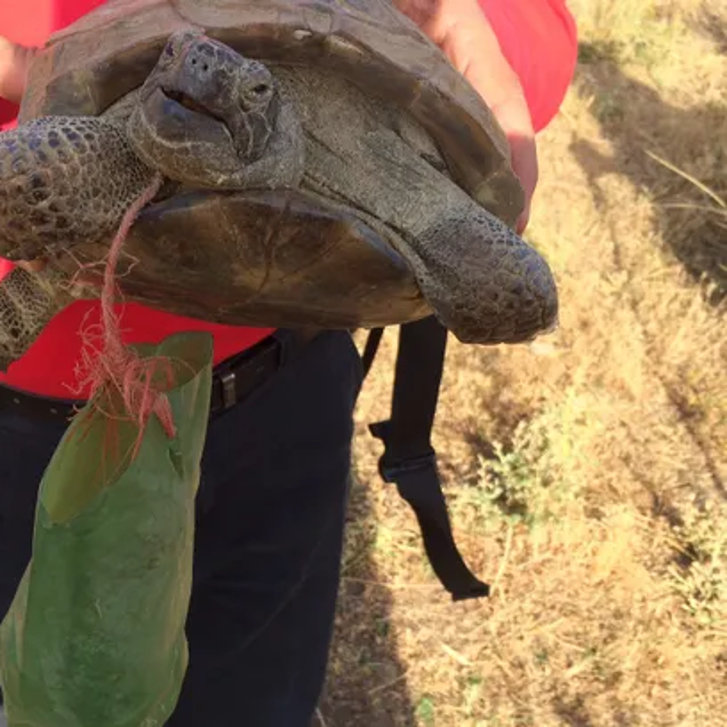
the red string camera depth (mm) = 804
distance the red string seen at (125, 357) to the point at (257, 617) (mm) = 390
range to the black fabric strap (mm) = 1201
